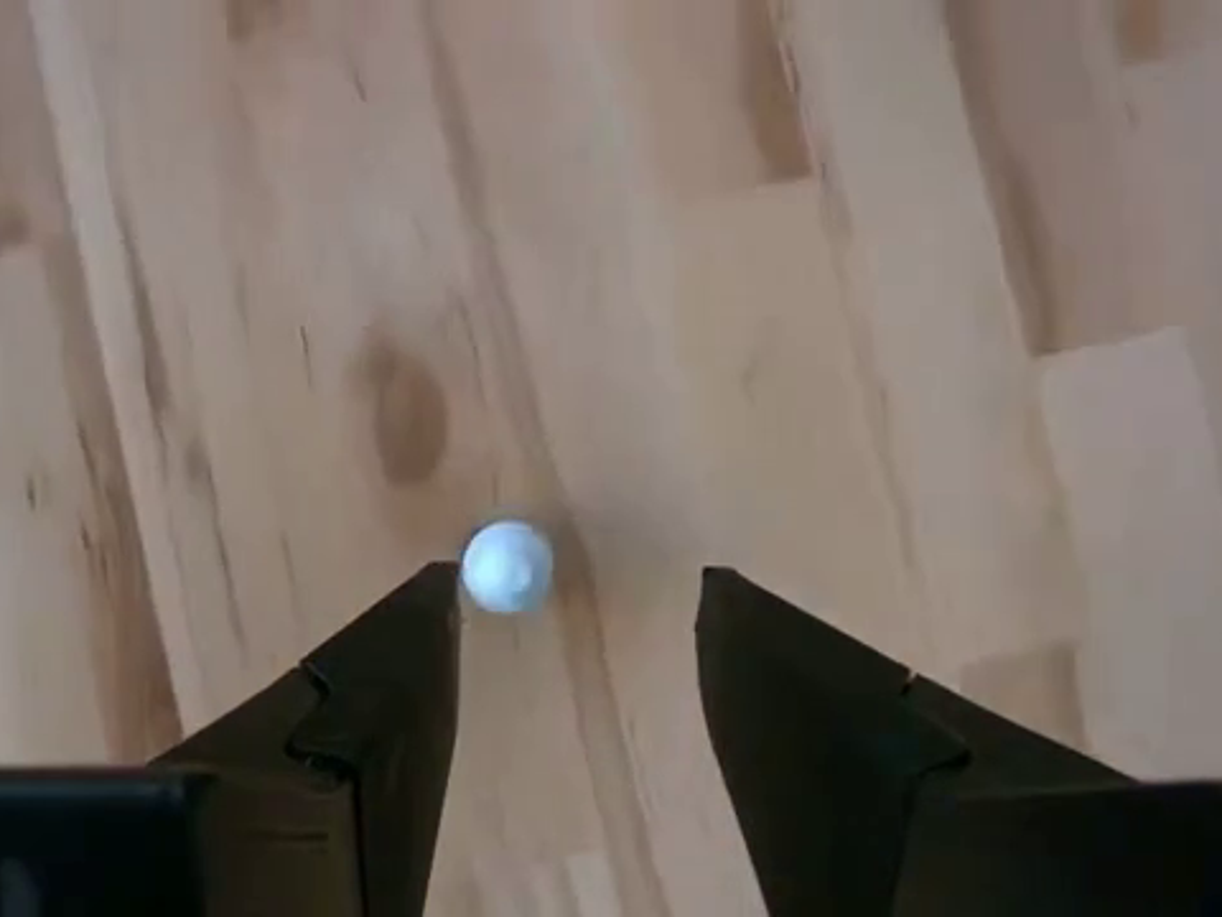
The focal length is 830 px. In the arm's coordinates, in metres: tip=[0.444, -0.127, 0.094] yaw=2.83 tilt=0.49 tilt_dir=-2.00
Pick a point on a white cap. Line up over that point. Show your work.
White cap: at (510, 566)
Spot straight below the gripper: (540, 596)
Offset right in the picture ≈ -0.009 m
Offset up in the picture ≈ 0.006 m
Picture right, in the arm's axes = (cos(yaw), sin(yaw)) = (cos(2.83), sin(2.83)) = (-0.952, 0.307)
Picture up, in the arm's axes = (-sin(yaw), cos(yaw)) = (-0.307, -0.952)
Move = offset right × picture right + offset up × picture up = -0.009 × (-0.952, 0.307) + 0.006 × (-0.307, -0.952) = (0.007, -0.008) m
Goal = tip + move = (0.444, -0.127) + (0.007, -0.008) = (0.451, -0.135) m
Distance to move = √(0.007² + (-0.008)²) = 0.011 m
Lined up to begin with (within 0.02 m)? 0.011 < 0.02, so yes
